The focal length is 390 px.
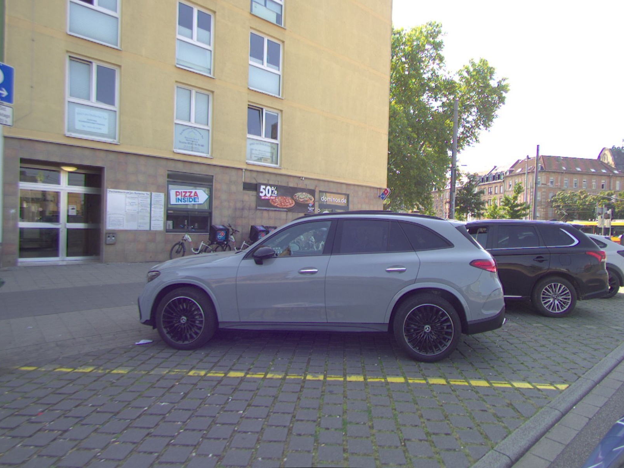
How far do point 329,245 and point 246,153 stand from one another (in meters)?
10.7

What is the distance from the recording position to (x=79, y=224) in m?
12.2

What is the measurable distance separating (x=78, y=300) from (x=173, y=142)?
7.08 m

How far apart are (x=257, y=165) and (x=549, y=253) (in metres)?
10.7

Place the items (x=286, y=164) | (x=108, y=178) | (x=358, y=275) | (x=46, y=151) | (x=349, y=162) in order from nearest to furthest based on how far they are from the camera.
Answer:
1. (x=358, y=275)
2. (x=46, y=151)
3. (x=108, y=178)
4. (x=286, y=164)
5. (x=349, y=162)

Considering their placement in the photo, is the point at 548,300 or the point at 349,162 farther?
the point at 349,162

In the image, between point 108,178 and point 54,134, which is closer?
point 54,134

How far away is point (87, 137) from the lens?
435 inches

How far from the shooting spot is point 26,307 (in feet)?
21.0

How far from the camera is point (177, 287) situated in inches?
187

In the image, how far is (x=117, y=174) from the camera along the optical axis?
11.7m

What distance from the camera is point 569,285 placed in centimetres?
660

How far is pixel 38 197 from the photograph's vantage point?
20.8m

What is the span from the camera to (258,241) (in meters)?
4.70

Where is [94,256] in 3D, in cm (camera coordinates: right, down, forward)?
(-698, 68, 1259)

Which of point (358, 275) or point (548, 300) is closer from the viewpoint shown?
point (358, 275)

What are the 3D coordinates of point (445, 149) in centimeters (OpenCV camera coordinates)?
(1161, -709, 3346)

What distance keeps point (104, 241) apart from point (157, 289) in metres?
8.09

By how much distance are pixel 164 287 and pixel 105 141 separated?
8.58 meters

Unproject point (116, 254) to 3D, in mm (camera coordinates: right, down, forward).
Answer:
(-5888, 600, 11789)

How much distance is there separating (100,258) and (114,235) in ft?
2.96

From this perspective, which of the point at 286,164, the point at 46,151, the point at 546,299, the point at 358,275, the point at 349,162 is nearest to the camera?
the point at 358,275

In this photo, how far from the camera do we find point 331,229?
4657 mm
